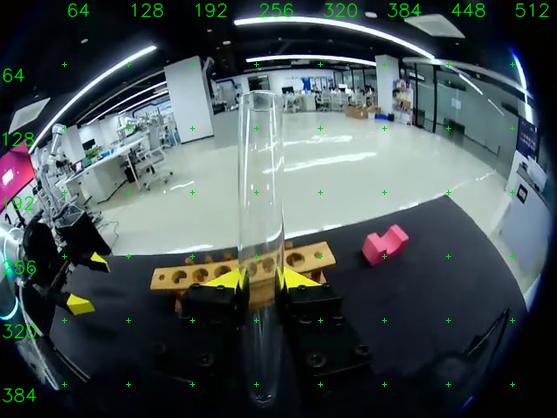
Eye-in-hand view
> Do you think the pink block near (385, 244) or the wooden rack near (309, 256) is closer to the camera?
The wooden rack
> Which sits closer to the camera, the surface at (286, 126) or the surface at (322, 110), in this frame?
The surface at (286, 126)
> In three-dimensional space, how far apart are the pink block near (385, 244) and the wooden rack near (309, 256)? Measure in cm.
16 cm
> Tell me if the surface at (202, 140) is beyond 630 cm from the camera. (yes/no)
No
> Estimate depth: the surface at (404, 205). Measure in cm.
168 cm
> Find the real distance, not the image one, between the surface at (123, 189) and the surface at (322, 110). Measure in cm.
631 cm
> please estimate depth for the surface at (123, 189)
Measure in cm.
257 cm
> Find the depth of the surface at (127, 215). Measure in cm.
187 cm
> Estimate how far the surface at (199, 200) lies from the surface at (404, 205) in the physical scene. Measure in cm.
235 cm
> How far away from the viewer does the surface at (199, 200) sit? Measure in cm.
206 cm
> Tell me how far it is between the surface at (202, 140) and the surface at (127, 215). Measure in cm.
317 cm
